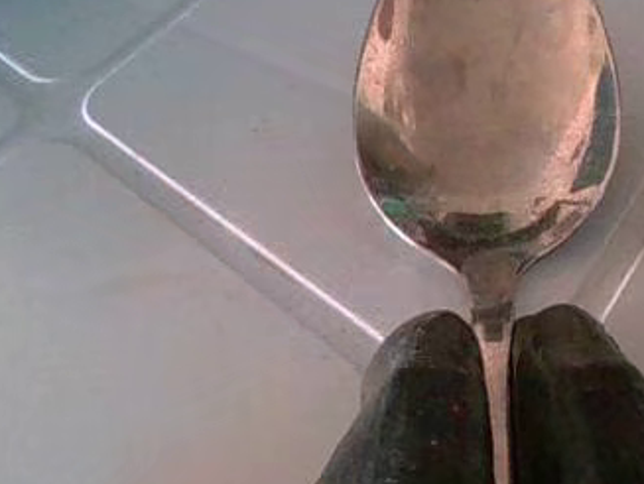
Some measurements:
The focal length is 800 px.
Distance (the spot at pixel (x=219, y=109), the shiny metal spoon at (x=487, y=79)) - 5 centimeters
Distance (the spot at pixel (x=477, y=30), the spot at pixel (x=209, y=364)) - 6 centimeters
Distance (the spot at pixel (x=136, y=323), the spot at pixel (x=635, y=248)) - 7 centimeters
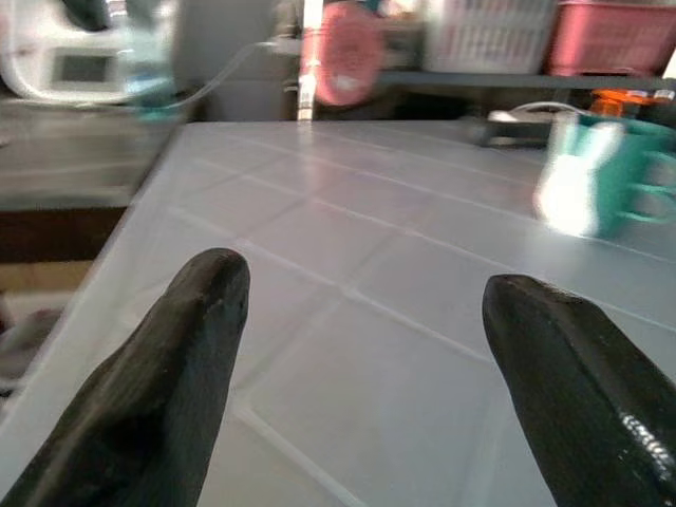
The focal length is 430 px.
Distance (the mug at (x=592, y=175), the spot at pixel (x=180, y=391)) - 37 centimeters
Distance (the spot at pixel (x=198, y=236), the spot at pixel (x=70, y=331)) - 13 centimeters
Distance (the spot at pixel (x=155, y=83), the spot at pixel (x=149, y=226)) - 46 centimeters
